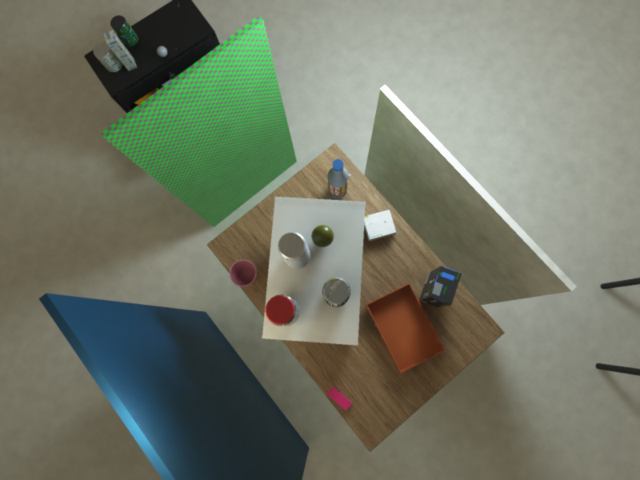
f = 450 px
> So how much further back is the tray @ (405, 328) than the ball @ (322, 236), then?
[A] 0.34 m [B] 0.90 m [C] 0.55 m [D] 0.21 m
A
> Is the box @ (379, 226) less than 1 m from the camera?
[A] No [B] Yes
A
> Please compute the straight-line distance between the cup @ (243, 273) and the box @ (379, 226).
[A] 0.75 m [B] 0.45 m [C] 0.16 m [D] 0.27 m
B
